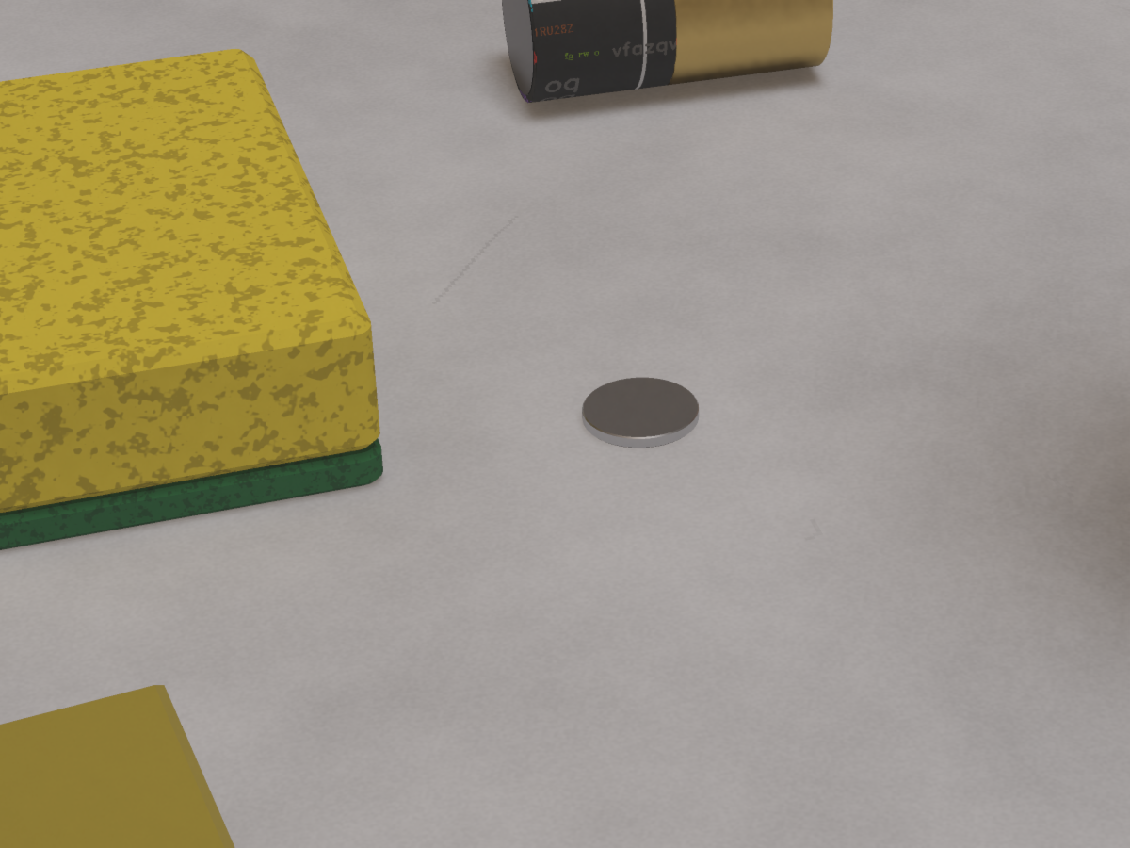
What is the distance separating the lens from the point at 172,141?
44.7cm

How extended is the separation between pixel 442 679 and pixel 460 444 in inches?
2.43

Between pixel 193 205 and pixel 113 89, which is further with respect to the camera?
pixel 113 89

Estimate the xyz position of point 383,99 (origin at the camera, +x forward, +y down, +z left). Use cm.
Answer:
(52.9, -6.6, 3.7)

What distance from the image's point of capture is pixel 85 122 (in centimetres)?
45.4

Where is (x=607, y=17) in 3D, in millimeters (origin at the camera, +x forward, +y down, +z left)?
(506, -79, -8)

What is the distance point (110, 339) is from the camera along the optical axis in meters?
0.389

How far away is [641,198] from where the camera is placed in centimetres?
48.8

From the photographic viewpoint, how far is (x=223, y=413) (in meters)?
0.392

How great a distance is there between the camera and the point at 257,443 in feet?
1.301

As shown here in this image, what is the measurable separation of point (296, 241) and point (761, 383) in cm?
8.0

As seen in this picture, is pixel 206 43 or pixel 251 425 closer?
pixel 251 425

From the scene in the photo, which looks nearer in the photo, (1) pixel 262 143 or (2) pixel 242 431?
(2) pixel 242 431

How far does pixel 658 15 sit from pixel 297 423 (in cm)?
14.9

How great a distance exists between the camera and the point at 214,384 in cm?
38.9

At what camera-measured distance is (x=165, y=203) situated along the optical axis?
0.427m

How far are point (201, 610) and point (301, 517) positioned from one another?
0.088ft
